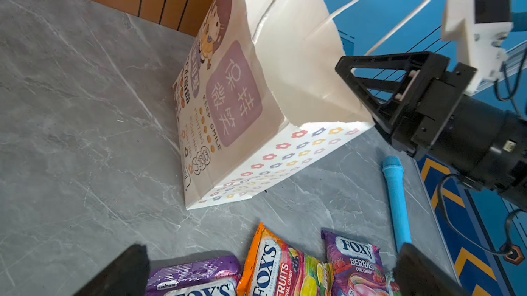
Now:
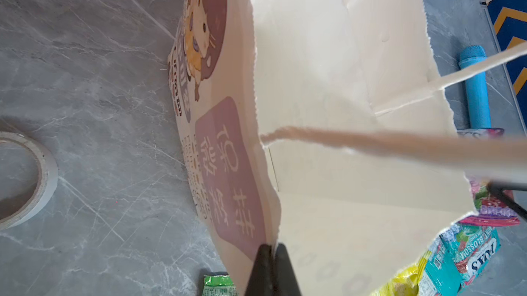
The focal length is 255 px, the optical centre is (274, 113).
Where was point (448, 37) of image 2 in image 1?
[374, 148]
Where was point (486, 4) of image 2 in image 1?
hidden
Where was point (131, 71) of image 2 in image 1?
[89, 116]
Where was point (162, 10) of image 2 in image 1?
[135, 76]
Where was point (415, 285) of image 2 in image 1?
out of view
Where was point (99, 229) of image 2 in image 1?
out of view
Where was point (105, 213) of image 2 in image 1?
[6, 249]
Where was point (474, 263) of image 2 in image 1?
out of view
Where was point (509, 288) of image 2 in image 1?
out of view
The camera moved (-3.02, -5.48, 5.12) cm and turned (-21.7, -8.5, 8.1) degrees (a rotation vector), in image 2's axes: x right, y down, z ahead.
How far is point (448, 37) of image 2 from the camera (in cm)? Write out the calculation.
Match in image 1: (374, 148)
Lens distortion: small, but non-square pixels can throw off triangulation
Depth by eye ≈ 58.2 cm
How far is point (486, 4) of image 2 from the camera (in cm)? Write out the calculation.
Match in image 1: hidden, so can't triangulate
Depth by eye ≈ 71.7 cm
